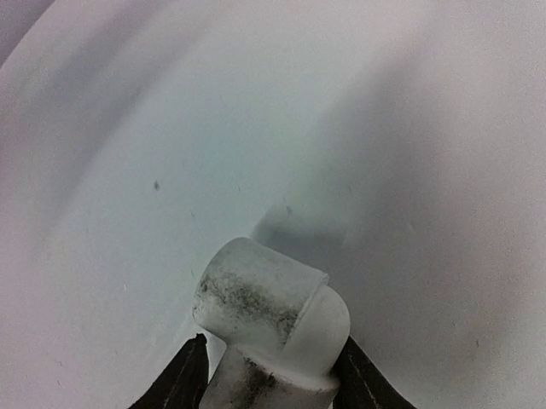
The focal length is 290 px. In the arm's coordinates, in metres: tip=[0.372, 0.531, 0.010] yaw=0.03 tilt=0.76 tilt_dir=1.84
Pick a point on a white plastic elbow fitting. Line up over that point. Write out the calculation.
White plastic elbow fitting: at (273, 328)
Going straight down, the gripper lands at: (273, 351)
Error right in the picture ~ 0.005 m
Error up in the picture ~ 0.012 m
Picture right, in the arm's axes = (cos(yaw), sin(yaw)) = (cos(0.03), sin(0.03)) = (1.000, 0.030)
Picture up, in the arm's axes = (-sin(yaw), cos(yaw)) = (-0.030, 1.000)
Move = error right * picture right + error up * picture up = 0.005 * (1.000, 0.030) + 0.012 * (-0.030, 1.000) = (0.005, 0.012) m
Goal = tip + move = (0.372, 0.531) + (0.005, 0.012) = (0.377, 0.543) m
Length of the move = sqrt(0.005**2 + 0.012**2) = 0.013 m
Lined up already (within 0.02 m)? 0.013 < 0.02, so yes
